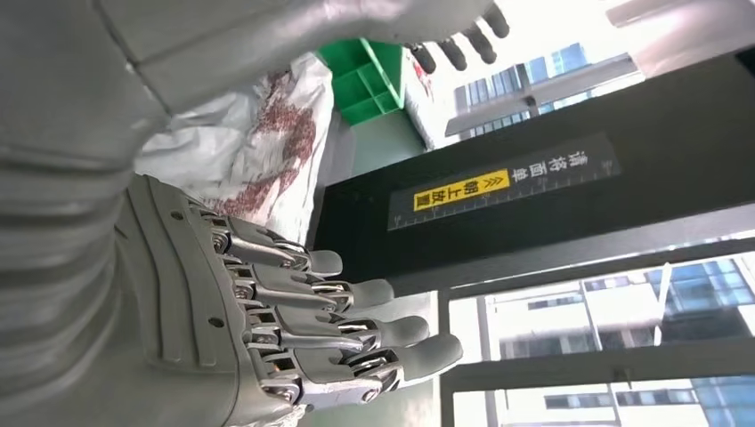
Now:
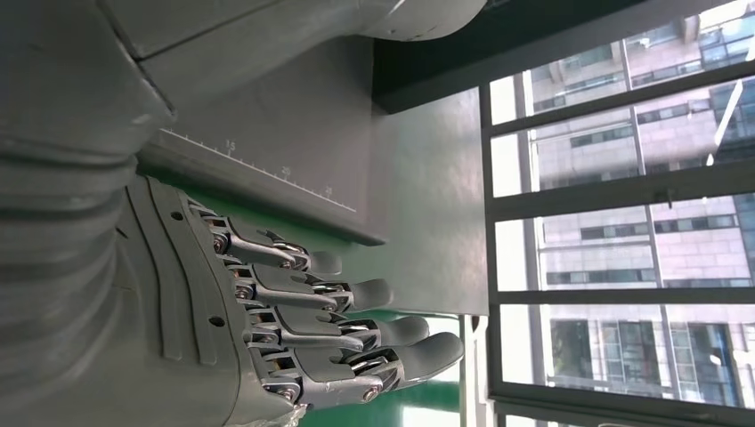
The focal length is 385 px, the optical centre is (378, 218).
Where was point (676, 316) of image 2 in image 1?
out of view
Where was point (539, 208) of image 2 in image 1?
[500, 374]
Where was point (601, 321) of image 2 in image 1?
out of view
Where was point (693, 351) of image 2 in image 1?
out of view
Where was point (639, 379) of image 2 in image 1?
out of view
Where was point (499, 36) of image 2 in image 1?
[442, 231]
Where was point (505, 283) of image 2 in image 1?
out of view
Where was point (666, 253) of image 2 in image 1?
out of view
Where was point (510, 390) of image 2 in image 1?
out of view
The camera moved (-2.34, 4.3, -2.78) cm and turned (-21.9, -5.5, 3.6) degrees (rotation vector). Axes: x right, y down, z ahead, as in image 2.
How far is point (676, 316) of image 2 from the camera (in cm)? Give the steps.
In image 1: out of view, so can't triangulate
Estimated depth ≈ 204.0 cm
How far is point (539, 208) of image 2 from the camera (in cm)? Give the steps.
In image 1: (500, 374)
Lens distortion: small
Corrected for the turn = (500, 374) rotated by (21.9, 5.5, -3.6) degrees = (537, 213)
Disparity in y = 213 − 208 = 5 px, too small to triangulate
Estimated depth ≈ 254.8 cm
